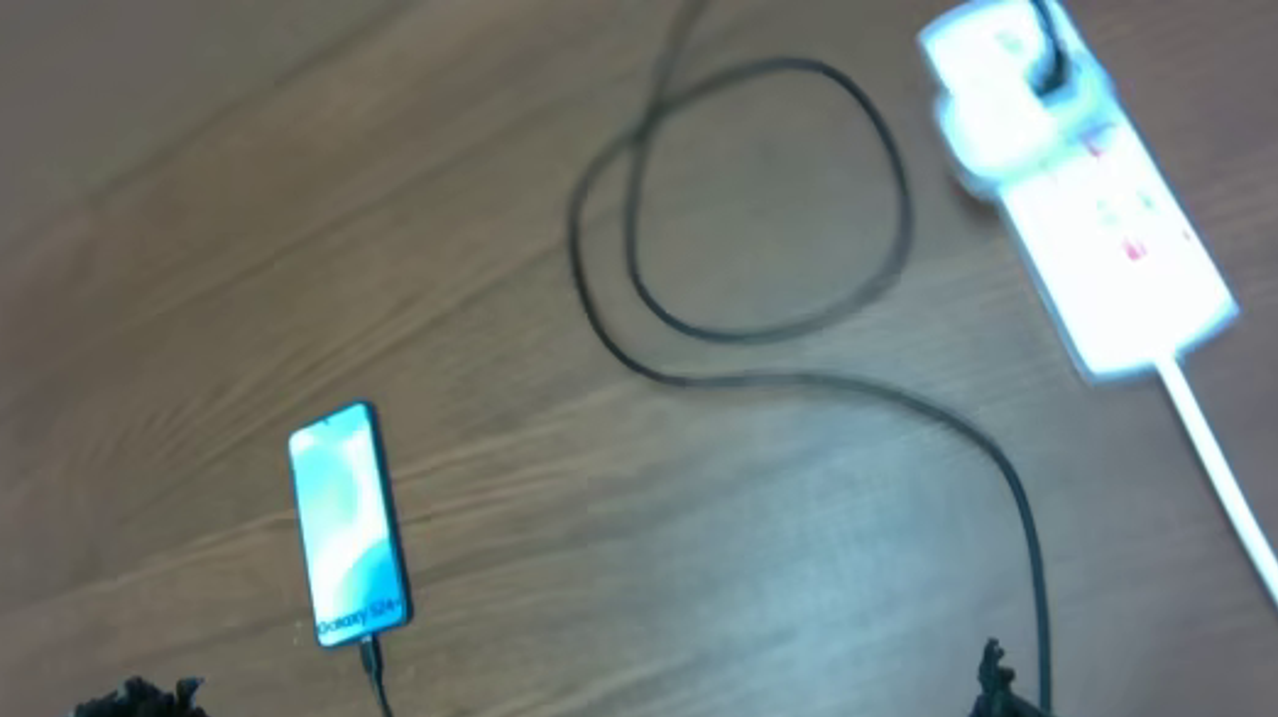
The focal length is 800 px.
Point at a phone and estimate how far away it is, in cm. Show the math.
Location: (356, 571)
Endpoints: (331, 413), (366, 638)
Size in pixels = sqrt((366 - 331)^2 + (638 - 413)^2) = 228 px
True size ≈ 16.1 cm
Distance from the camera = focal length * true size / size in pixels = 800 * 16.1 / 228 = 56.5 cm
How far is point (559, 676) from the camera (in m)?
0.47
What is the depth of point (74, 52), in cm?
61.9
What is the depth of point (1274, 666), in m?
0.34
